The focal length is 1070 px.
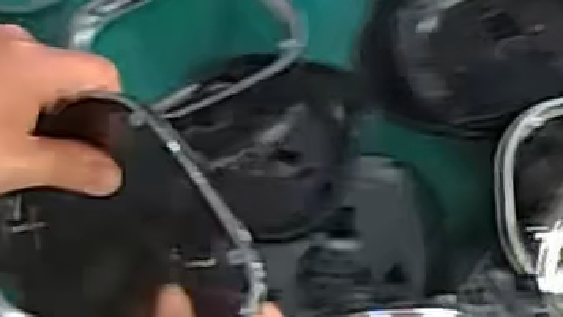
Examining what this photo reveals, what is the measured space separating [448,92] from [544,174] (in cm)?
8.0

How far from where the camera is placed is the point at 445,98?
695mm

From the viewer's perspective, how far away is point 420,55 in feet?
2.315

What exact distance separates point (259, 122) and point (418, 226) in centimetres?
12.3

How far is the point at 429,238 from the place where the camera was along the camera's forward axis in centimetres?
70.9

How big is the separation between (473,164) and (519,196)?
35 millimetres

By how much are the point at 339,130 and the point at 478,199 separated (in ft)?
0.318

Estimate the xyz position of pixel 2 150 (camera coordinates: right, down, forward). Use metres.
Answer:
(-0.123, -0.003, 0.464)

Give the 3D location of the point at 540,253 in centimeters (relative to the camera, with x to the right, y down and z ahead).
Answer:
(15.5, 5.7, 66.5)

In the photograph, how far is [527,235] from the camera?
666 millimetres

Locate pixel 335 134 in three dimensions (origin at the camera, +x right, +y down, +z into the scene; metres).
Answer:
(0.033, -0.015, 0.675)

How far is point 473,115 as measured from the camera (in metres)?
0.689

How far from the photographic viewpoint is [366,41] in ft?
2.357

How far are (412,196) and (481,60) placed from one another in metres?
0.099

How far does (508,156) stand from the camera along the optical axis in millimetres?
664

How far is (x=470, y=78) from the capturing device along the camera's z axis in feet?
2.272

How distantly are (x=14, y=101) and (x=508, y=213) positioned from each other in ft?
1.096

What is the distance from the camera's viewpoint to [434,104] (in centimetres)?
69.7
